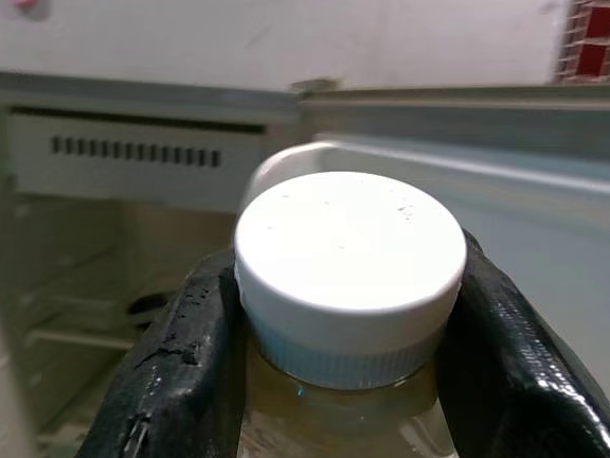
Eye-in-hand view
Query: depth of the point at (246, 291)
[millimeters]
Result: 68
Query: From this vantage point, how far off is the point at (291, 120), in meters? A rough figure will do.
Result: 0.45
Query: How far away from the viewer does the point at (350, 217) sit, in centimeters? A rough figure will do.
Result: 8
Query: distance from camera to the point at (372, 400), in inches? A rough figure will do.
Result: 3
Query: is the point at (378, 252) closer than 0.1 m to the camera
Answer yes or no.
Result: yes
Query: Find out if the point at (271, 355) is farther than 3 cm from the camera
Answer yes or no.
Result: yes
